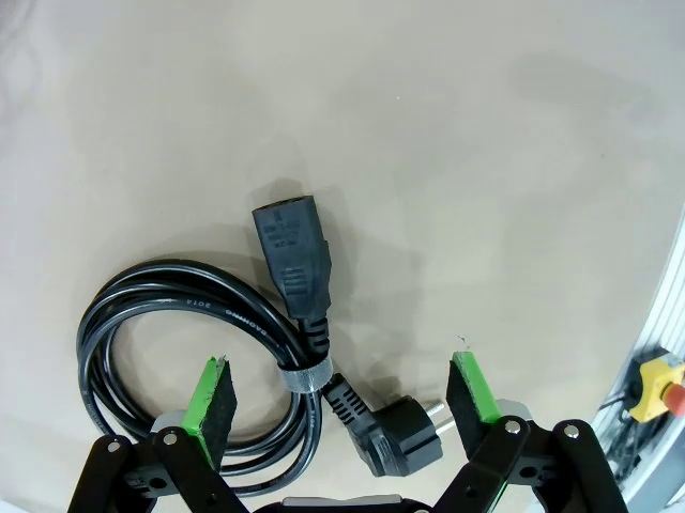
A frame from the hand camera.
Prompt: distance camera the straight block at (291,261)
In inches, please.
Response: ~5.4 in

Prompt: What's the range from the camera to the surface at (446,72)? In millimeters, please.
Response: ~133 mm

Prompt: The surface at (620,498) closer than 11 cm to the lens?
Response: yes

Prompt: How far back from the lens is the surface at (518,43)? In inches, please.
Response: ~5.1 in

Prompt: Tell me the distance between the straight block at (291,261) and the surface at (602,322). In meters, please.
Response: ~0.180 m

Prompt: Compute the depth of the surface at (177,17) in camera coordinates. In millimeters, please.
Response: ~116 mm

